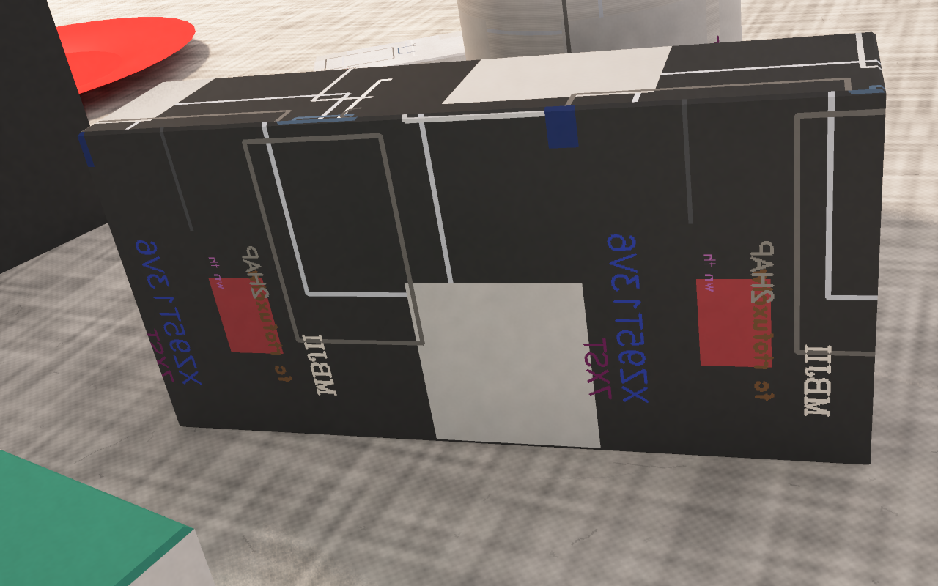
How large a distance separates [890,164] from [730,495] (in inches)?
7.59

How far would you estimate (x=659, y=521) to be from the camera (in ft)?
0.734

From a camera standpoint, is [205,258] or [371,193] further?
[205,258]

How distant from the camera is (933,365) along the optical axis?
258mm

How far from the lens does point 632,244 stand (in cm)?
21.8

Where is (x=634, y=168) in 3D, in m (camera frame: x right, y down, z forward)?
(0.034, -0.026, 0.209)

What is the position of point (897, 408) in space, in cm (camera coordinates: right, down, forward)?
(10.4, 2.8, 24.5)

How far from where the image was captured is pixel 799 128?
0.640ft

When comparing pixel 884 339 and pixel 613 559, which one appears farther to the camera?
pixel 884 339

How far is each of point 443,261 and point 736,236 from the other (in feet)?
0.216

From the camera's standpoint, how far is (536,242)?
0.735 feet

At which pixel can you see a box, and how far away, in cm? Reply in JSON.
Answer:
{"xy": [517, 247], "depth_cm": 22.6}

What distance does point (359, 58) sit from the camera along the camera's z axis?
1.445 ft

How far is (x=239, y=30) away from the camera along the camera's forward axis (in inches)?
29.22

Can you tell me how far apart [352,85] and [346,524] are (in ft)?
0.344

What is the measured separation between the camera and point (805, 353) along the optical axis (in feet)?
0.718

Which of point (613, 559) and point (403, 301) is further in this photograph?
point (403, 301)

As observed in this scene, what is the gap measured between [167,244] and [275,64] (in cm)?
40.8
